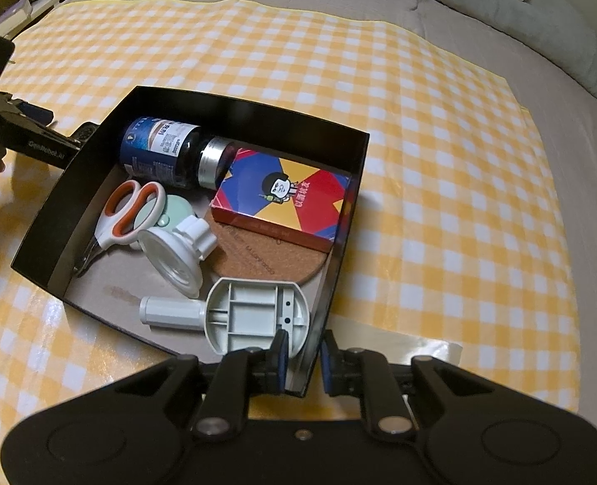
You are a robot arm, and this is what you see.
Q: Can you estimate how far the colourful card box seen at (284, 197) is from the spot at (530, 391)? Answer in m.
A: 0.239 m
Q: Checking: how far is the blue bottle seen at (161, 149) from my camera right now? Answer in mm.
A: 187 mm
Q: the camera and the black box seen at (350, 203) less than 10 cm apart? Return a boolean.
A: false
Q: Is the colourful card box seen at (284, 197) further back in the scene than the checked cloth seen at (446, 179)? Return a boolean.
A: false
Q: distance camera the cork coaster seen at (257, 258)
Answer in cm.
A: 19.6 cm
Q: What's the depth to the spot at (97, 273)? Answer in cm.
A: 18.8 cm
